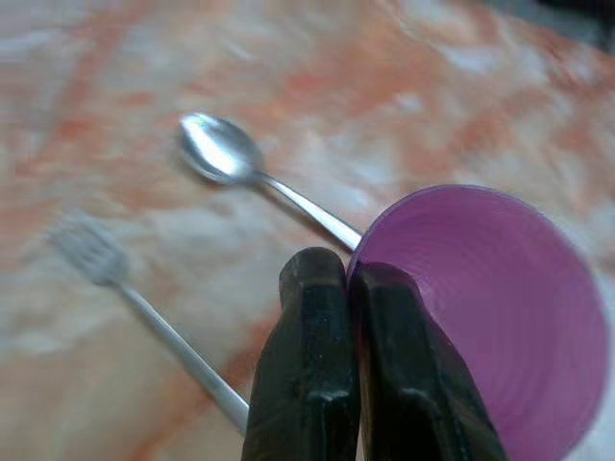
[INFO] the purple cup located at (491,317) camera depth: 131 millimetres.
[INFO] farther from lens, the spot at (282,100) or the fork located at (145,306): The spot at (282,100).
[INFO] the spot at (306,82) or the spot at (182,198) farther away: The spot at (306,82).
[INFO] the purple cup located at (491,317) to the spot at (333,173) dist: 135 millimetres.
